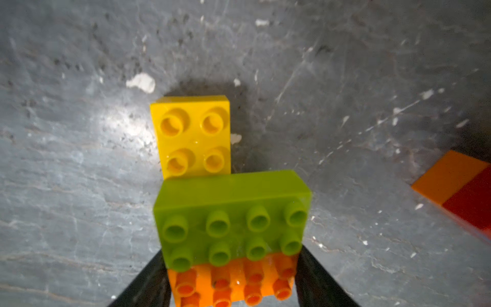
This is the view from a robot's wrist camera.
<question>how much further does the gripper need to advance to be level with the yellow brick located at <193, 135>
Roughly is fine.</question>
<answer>7mm</answer>
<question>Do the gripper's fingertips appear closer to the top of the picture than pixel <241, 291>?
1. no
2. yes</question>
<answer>2.</answer>
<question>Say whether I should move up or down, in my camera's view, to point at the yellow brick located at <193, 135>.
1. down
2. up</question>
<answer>2.</answer>
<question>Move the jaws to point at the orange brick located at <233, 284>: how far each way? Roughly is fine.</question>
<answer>Left: 2mm, then down: 8mm</answer>
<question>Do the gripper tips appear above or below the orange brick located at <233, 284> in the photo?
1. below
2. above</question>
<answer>2.</answer>
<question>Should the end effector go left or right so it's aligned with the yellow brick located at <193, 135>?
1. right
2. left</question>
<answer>2.</answer>
